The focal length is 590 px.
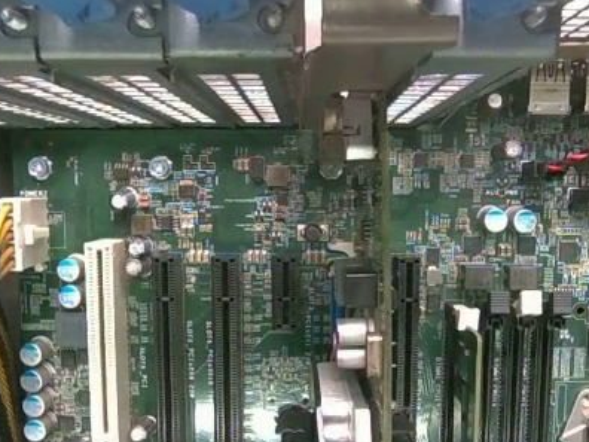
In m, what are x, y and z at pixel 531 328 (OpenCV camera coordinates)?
(0.079, 0.036, 0.192)

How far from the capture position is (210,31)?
0.305ft

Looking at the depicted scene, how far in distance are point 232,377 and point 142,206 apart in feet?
0.22

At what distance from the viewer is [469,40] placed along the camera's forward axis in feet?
0.30

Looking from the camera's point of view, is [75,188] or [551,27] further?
[75,188]

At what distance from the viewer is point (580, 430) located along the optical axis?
7.95 inches

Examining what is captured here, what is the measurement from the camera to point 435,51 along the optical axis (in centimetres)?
9.1

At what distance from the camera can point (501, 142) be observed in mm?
199

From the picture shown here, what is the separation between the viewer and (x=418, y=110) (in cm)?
15.7

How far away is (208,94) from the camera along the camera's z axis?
13.2 cm

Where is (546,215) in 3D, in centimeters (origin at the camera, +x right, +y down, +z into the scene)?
(8.7, -0.2, 20.0)

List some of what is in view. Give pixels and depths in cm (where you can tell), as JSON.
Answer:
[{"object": "green motherboard", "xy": [253, 253], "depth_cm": 20.4}, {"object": "gpu", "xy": [344, 438]}]

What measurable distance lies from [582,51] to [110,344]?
0.570 feet

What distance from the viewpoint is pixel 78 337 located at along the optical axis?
203 mm

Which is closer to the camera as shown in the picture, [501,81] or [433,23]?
[433,23]

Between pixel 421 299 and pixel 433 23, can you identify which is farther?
pixel 421 299

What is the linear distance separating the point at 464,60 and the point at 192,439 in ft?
0.54
